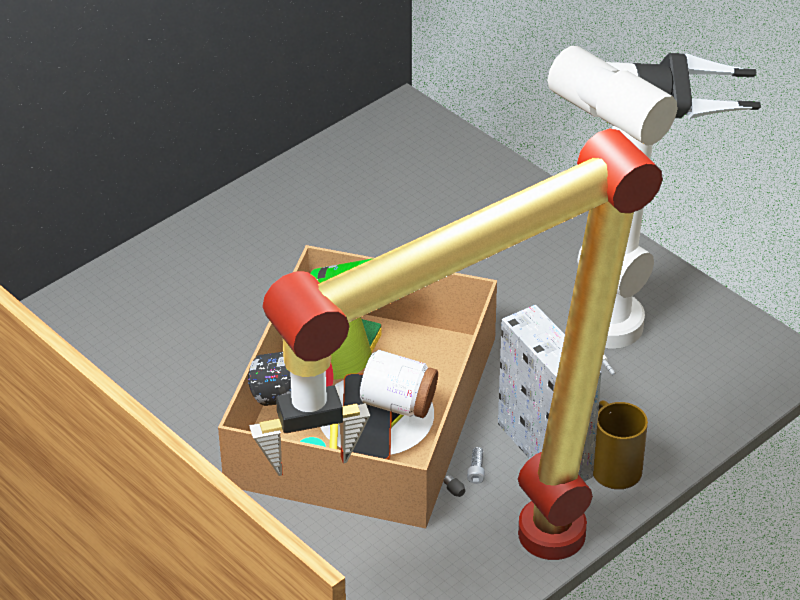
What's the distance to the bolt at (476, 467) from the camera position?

approximately 9.7 feet

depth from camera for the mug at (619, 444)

approximately 9.5 feet

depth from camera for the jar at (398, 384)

approximately 9.7 feet

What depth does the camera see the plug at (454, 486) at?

approximately 9.7 feet

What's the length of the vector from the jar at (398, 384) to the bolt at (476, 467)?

approximately 0.5 feet

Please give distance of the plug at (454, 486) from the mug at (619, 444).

approximately 0.8 feet

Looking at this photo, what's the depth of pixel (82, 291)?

approximately 10.8 feet

